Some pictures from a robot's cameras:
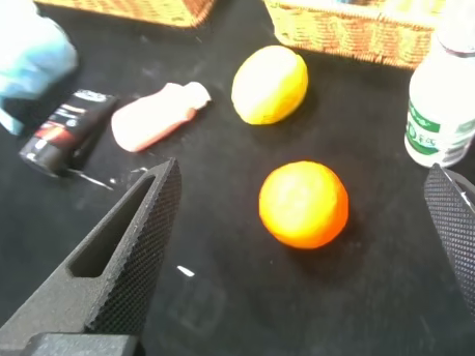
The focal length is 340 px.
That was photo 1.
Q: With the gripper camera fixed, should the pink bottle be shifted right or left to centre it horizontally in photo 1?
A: right
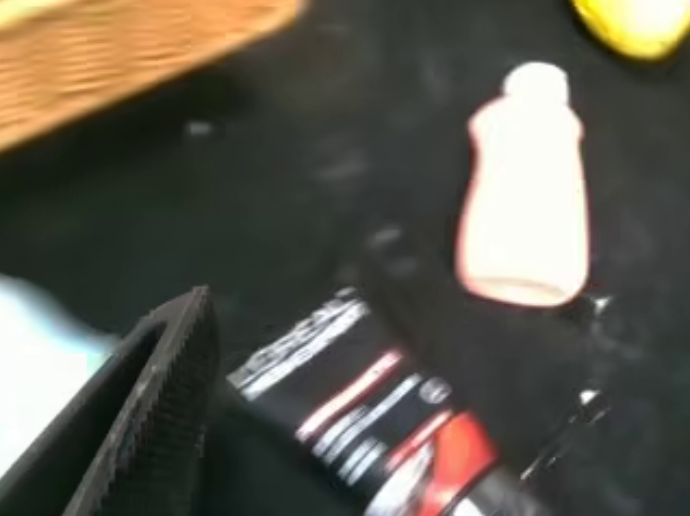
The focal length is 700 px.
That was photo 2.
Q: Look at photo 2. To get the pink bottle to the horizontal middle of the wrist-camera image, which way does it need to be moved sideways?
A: left
